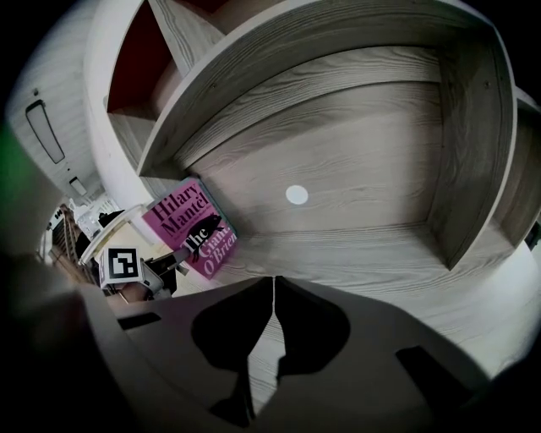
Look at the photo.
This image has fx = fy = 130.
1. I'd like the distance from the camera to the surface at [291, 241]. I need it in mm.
About 330 mm.
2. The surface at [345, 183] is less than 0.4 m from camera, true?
Yes.
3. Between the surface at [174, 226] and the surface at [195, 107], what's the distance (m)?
About 0.250 m.
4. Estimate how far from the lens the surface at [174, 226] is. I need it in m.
About 0.258 m.
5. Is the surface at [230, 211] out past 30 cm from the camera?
Yes.
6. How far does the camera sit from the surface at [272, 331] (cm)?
About 17.6 cm.
